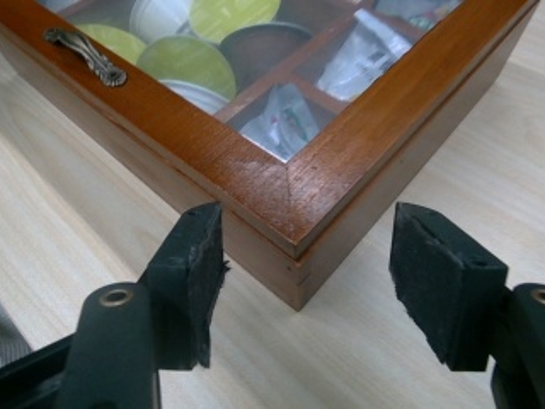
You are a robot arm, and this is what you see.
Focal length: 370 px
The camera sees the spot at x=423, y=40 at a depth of 0.15 metres.
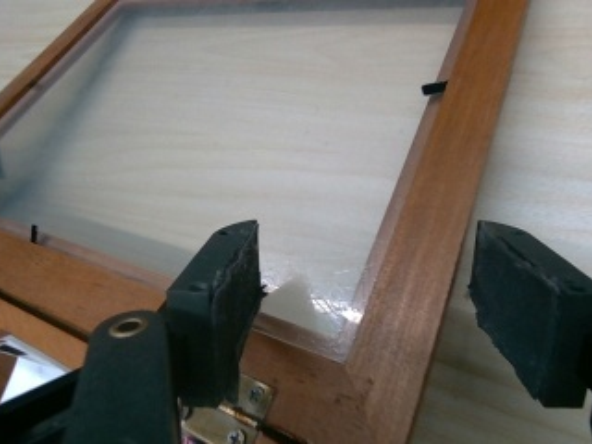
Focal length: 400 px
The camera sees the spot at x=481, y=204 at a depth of 0.14 metres.
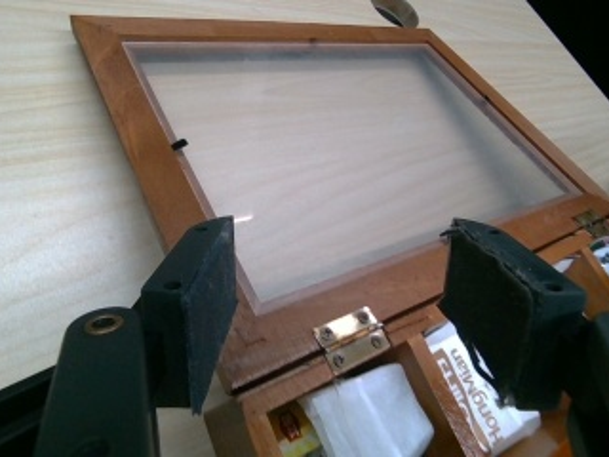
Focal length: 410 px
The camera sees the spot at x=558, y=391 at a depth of 0.07 metres.
